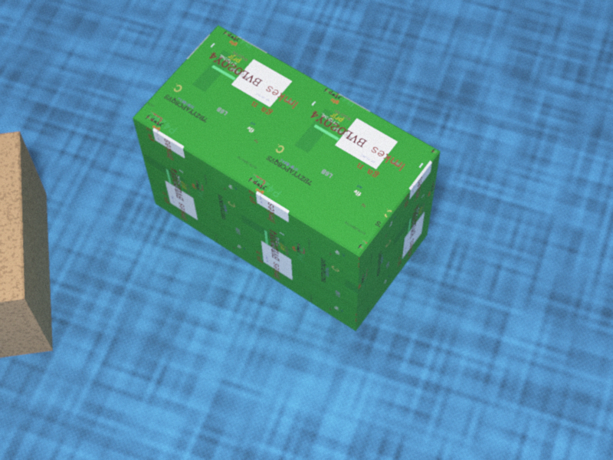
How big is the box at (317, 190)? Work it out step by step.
Actual size ≈ 14.1 cm
Edges: (159, 89), (413, 251)
Size in pixels = √((413 - 159)² + (251 - 89)²) = 301 px
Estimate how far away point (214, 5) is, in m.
0.633
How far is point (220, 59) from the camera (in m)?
0.520
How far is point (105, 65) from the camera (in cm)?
61.5
